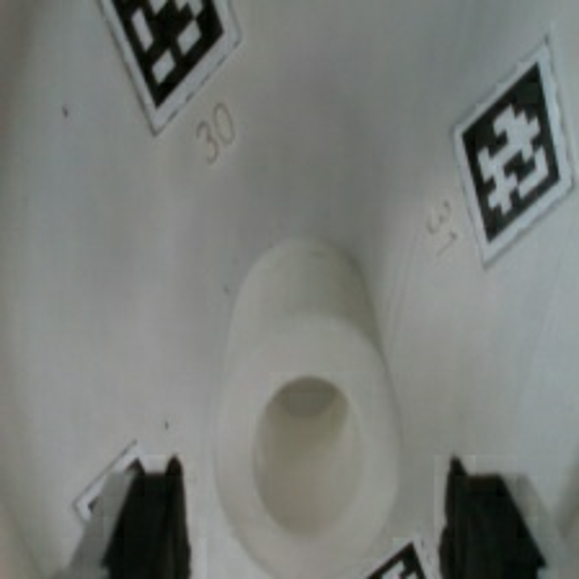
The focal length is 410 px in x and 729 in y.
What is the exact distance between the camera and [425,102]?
3.43 inches

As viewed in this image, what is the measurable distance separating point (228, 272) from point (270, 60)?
0.096 feet

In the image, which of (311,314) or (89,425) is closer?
(311,314)

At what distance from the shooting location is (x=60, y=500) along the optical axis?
0.367 ft

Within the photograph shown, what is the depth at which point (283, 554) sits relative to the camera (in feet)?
0.285

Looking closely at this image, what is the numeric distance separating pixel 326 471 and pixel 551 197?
0.061m

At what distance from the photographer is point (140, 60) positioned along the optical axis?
0.087 metres

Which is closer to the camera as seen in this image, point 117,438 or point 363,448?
point 363,448

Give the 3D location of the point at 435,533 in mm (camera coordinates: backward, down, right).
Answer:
(-116, 40, 40)

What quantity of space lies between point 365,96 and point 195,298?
48 millimetres

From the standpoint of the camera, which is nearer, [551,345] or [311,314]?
[311,314]

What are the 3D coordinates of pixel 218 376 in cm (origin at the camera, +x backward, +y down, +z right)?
(-10.4, 1.3, -1.9)

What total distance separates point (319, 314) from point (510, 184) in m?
0.049

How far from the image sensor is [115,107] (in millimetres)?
88

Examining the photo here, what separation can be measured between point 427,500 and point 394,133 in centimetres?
5.9

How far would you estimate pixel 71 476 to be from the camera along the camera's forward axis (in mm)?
110

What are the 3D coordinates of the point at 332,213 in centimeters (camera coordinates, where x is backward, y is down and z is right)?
(-9.3, -0.9, 0.9)

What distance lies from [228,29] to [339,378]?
1.83 inches

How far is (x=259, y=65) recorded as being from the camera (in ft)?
0.283

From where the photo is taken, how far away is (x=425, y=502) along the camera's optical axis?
0.372 ft

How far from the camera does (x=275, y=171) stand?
9.1cm
